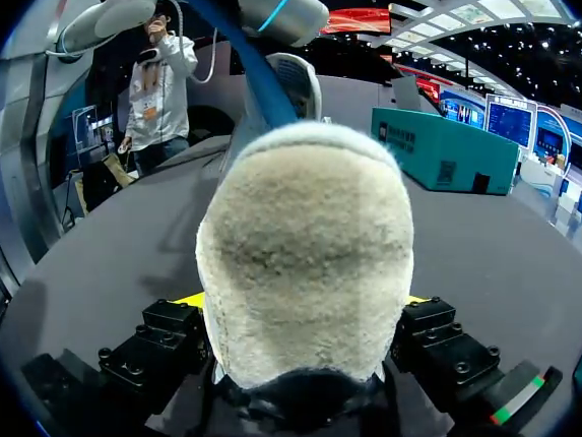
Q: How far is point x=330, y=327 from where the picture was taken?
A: Approx. 5.3 cm.
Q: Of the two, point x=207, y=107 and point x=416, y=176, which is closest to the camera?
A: Point x=416, y=176.
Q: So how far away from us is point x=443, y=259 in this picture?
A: Approx. 17.8 cm.
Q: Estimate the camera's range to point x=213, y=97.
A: Approx. 217.2 cm.
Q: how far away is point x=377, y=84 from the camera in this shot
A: Approx. 212.9 cm.
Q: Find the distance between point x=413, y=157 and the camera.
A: Approx. 38.2 cm.
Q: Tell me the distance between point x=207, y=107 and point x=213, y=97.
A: Approx. 14.4 cm.
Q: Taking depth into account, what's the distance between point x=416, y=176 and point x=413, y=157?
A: Approx. 4.2 cm.
